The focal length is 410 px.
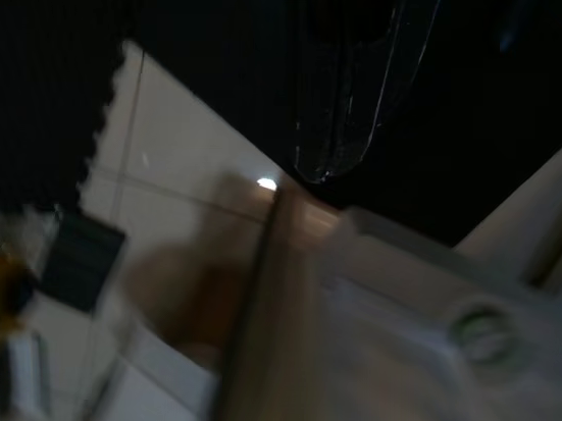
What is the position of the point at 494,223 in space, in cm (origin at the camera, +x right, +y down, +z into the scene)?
(40.6, 2.5, 76.3)

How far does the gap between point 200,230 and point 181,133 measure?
191 mm

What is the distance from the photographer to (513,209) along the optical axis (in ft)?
2.463

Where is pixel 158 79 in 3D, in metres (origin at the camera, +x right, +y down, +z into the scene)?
(-0.207, -0.223, 0.697)

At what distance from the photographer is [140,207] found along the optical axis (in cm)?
78.5

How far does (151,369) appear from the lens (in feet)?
1.462

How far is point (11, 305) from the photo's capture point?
0.800m

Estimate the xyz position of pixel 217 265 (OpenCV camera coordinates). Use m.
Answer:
(-0.128, 0.111, 0.817)

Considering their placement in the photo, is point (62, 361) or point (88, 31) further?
point (62, 361)

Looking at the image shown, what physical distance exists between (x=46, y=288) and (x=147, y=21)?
0.559 meters

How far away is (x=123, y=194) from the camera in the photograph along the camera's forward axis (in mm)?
778

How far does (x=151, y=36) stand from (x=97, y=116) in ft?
0.544

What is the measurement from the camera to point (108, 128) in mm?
734

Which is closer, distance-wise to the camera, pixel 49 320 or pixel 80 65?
pixel 80 65

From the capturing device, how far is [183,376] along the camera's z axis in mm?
434

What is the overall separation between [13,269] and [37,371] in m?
0.259

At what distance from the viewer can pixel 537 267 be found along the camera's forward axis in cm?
77.8

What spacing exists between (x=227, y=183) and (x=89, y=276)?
34.6cm

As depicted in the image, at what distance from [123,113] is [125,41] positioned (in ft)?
0.390

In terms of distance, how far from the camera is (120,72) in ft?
2.280
